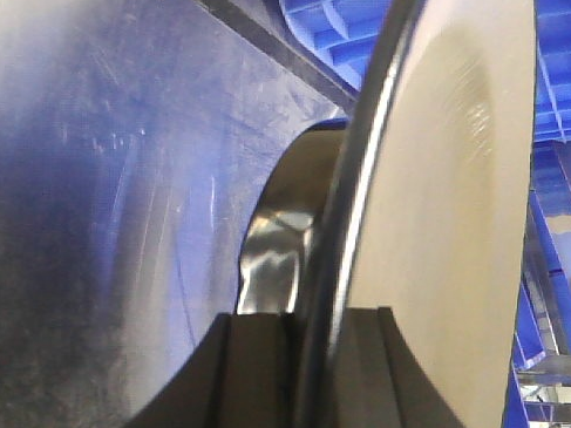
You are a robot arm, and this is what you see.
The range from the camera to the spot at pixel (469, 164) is 8.5 inches.
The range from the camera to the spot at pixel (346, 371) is 3.5 inches.
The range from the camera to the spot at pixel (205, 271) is 11.7 inches.
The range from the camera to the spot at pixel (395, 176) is 6.5 inches.
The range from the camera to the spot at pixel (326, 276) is 3.4 inches.
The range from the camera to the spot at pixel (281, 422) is 3.2 inches.
